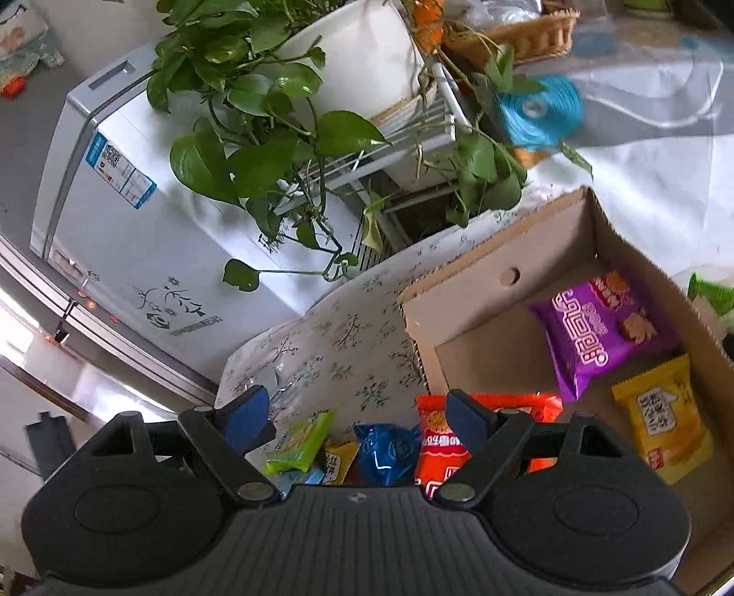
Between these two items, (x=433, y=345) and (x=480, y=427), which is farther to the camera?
(x=433, y=345)

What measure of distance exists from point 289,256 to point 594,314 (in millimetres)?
410

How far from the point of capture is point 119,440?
6.9 centimetres

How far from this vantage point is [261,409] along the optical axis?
0.118 metres

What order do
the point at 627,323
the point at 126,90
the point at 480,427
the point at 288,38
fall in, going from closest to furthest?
the point at 480,427 < the point at 627,323 < the point at 288,38 < the point at 126,90

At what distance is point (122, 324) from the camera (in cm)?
74.0

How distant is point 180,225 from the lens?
0.375m

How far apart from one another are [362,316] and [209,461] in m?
0.374

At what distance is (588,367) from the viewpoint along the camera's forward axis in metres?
0.190

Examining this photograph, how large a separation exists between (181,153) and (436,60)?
11.97 inches

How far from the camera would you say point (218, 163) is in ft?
0.843

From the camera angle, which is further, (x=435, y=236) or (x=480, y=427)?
(x=435, y=236)

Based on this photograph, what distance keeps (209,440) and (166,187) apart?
1.209 feet

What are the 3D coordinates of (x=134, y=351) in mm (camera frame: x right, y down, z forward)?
(-586, 100, 754)

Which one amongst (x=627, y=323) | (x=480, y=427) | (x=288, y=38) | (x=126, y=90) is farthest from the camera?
(x=126, y=90)

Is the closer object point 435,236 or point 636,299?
point 636,299

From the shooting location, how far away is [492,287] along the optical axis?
277mm

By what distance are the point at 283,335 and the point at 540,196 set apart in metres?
0.408

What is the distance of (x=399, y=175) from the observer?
2.005 feet

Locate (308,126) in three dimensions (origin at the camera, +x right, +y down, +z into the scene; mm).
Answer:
(-46, -175, 283)

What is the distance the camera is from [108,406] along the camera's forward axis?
1.922m

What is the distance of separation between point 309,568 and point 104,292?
2.501ft

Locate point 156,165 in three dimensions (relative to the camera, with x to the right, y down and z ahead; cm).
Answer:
(-23.6, -17.5, 32.3)
